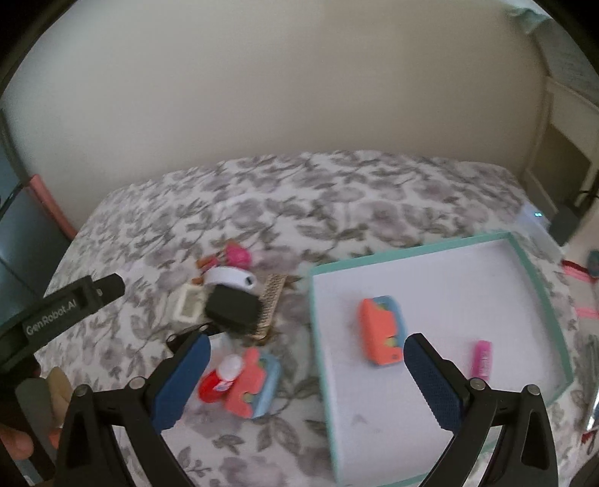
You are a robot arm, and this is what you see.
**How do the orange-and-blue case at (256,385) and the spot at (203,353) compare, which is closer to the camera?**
The spot at (203,353)

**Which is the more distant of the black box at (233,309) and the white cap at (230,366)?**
The black box

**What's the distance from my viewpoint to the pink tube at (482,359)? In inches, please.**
Roughly 6.2 in

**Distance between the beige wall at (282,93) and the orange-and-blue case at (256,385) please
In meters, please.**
Roughly 0.513 m

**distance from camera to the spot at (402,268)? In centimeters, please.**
Roughly 25.4 cm

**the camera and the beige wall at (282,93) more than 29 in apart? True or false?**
False

